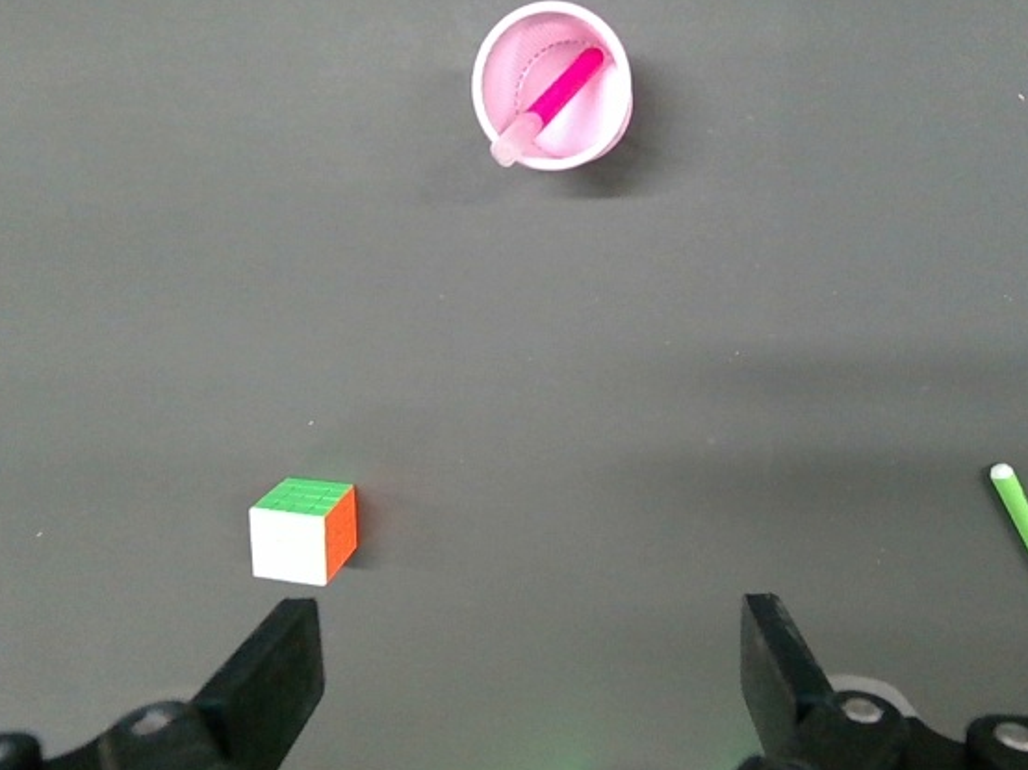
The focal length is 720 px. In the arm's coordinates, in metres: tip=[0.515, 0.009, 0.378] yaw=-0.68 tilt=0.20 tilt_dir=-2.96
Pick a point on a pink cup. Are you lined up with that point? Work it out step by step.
Pink cup: pixel (539, 39)
Going straight down, the gripper lands at: (632, 333)
Gap right in the image ≈ -0.051 m
Gap up in the image ≈ 0.192 m
Image right, in the arm's axes = (cos(yaw), sin(yaw)) = (cos(-0.68), sin(-0.68)) = (0.778, -0.629)
Image up, in the arm's axes = (-sin(yaw), cos(yaw)) = (0.629, 0.778)
Move = gap right × image right + gap up × image up = -0.051 × (0.778, -0.629) + 0.192 × (0.629, 0.778) = (0.081, 0.181) m
New position = tip + move = (0.515, 0.009) + (0.081, 0.181) = (0.596, 0.190) m
Distance to move = √(0.081² + 0.181²) = 0.198 m
Lined up (within 0.02 m)? 0.198 ≥ 0.02, so no
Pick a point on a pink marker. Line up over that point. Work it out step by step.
Pink marker: pixel (526, 127)
Going straight down, the gripper lands at: (632, 333)
Gap right in the image ≈ -0.059 m
Gap up in the image ≈ 0.141 m
Image right, in the arm's axes = (cos(yaw), sin(yaw)) = (cos(-0.68), sin(-0.68)) = (0.778, -0.629)
Image up, in the arm's axes = (-sin(yaw), cos(yaw)) = (0.629, 0.778)
Move = gap right × image right + gap up × image up = -0.059 × (0.778, -0.629) + 0.141 × (0.629, 0.778) = (0.043, 0.147) m
New position = tip + move = (0.515, 0.009) + (0.043, 0.147) = (0.558, 0.156) m
Distance to move = √(0.043² + 0.147²) = 0.153 m
Lined up to begin with (within 0.02 m)? 0.153 ≥ 0.02, so no
